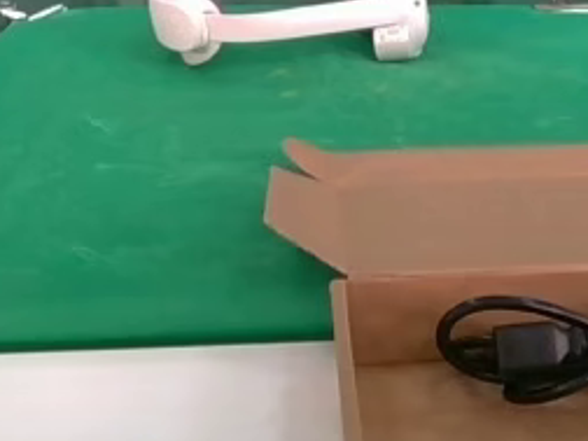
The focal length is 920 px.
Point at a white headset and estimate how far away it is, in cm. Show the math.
Position in the image: (386, 3)
Opposite edges: (150, 14), (428, 7)
Size in pixels = √((428 - 150)² + (14 - 7)²) = 278 px
Physical size ≈ 24.7 cm
Depth = focal length · physical size / size in pixels = 920 · 24.7 / 278 = 81.7 cm
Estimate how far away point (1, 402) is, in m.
0.41
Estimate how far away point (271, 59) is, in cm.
85.0
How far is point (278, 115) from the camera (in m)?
0.73
